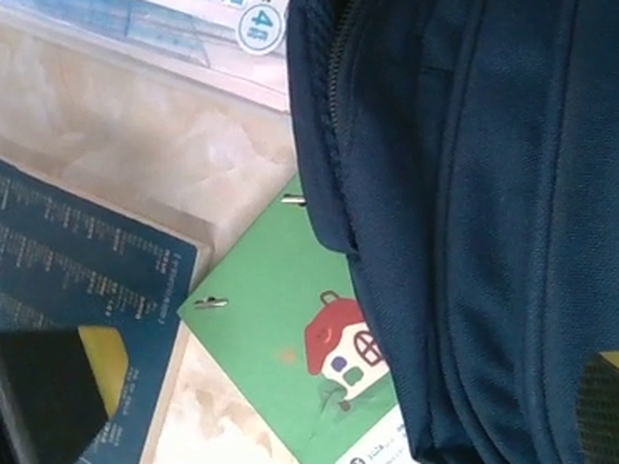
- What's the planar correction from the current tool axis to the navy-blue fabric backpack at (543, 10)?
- right 7.9 cm, then up 2.5 cm
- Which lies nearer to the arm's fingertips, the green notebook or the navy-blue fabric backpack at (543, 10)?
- the navy-blue fabric backpack
